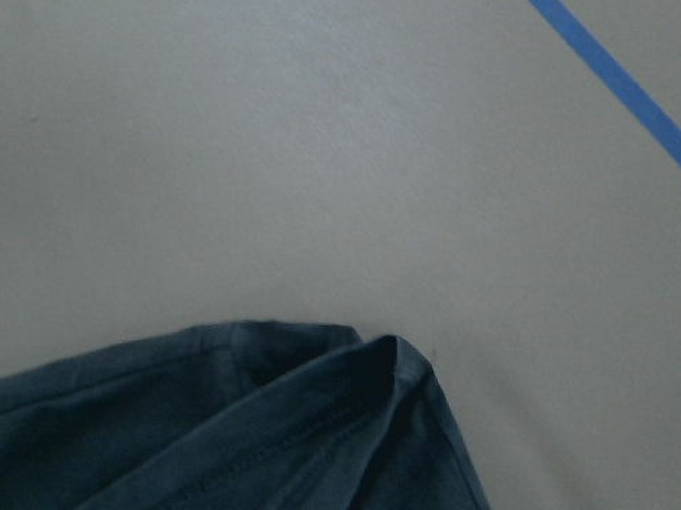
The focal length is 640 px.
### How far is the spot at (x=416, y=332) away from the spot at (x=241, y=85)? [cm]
13 cm.

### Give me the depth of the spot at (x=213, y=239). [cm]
27 cm.

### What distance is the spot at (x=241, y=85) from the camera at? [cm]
29 cm.

